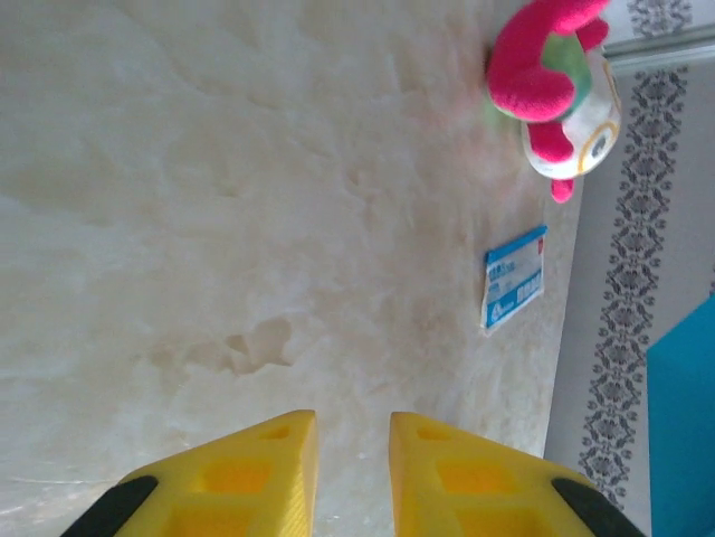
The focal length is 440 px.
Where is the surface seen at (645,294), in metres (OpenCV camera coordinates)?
(0.451, 0.034, 0.666)

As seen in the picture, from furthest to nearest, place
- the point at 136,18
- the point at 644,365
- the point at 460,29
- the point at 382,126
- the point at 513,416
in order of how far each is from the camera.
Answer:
1. the point at 644,365
2. the point at 513,416
3. the point at 460,29
4. the point at 382,126
5. the point at 136,18

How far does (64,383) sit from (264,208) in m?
0.11

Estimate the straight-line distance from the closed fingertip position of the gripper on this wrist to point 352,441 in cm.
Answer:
20.9

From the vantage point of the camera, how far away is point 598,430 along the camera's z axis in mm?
690

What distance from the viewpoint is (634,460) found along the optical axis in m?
0.66

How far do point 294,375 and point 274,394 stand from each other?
0.61 inches

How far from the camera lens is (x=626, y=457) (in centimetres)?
66.6

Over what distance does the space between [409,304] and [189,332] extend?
175 millimetres

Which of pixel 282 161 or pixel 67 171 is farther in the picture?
pixel 282 161

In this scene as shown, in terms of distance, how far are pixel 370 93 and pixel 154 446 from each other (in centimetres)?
21.7

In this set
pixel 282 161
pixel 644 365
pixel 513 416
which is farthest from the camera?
pixel 644 365

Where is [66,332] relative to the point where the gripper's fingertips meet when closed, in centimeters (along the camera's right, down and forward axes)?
(-10.0, -1.3, 5.8)

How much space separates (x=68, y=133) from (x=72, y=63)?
0.02 metres

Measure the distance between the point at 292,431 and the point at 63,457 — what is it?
0.408 ft

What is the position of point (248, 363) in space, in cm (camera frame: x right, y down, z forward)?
(-5.0, 4.4, 21.5)

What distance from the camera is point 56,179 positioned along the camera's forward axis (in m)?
0.14

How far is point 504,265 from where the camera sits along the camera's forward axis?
1.460 feet

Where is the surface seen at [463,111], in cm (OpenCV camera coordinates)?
(9.1, -12.9, 35.2)

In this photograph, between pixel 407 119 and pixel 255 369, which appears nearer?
pixel 255 369

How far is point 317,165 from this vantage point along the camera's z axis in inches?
9.26

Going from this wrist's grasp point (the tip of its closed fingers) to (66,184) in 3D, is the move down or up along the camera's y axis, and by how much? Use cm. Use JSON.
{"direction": "up", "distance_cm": 6.4}

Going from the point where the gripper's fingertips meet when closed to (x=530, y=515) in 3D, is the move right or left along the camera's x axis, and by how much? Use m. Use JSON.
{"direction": "right", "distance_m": 0.023}

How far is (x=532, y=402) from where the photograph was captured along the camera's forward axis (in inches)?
23.40

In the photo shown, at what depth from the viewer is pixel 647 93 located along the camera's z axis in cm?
69.6

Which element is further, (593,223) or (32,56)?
(593,223)

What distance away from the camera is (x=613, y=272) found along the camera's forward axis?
27.37 inches
